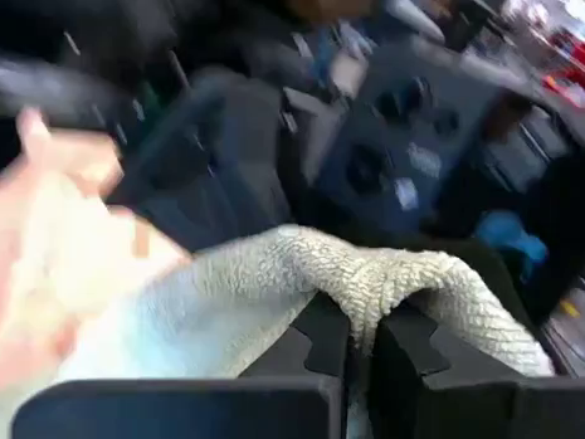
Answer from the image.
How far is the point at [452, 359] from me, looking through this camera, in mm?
It's roughly 60 mm from the lens.
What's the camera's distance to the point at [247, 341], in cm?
That's 9.6 cm.
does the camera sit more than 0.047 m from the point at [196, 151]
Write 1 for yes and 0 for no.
1
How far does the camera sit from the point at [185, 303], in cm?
The camera is 10.2 cm from the point at [185, 303].
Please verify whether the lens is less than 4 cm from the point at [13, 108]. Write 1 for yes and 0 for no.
0
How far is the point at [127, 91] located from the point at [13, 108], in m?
0.025 m
